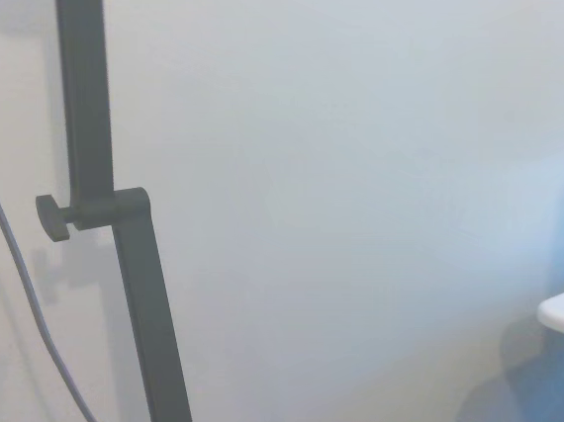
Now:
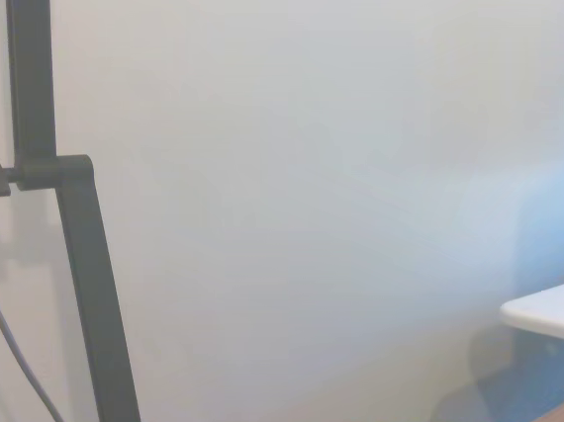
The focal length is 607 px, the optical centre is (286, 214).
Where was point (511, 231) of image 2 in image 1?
[548, 224]
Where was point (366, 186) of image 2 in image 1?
[409, 187]
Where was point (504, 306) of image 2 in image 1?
[541, 306]
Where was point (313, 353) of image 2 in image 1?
[350, 355]
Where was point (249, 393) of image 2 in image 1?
[289, 398]
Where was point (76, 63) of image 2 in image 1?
[125, 80]
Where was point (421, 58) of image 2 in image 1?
[470, 52]
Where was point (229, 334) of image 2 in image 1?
[270, 342]
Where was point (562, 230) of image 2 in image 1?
out of view
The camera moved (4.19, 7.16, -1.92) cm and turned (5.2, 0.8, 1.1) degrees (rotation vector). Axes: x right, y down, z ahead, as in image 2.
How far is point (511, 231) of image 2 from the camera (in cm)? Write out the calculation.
In image 1: (548, 224)
Lens distortion: small
Corrected for the turn = (548, 224) rotated by (-5.2, -0.8, -1.1) degrees = (540, 274)
Disparity in y = 274 − 231 = 43 px
Pixels from centre = 274 − 214 = 60 px
Depth = (focal length × move down − pixels from centre × move ahead) / disparity = (607 × 7.16 − 60 × (-1.92)) / 43 = (4346.12 − (-115.2)) / 43 = 4461.32 / 43 = 103.8 cm
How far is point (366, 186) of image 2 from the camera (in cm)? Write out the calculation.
In image 1: (409, 187)
Lens distortion: small
Corrected for the turn = (409, 187) rotated by (-5.2, -0.8, -1.1) degrees = (400, 240)
Disparity in y = 240 − 186 = 54 px
Pixels from centre = 240 − 214 = 26 px
Depth = (focal length × move down − pixels from centre × move ahead) / disparity = (607 × 7.16 − 26 × (-1.92)) / 54 = (4346.12 − (-49.92)) / 54 = 4396.04 / 54 = 81.4 cm
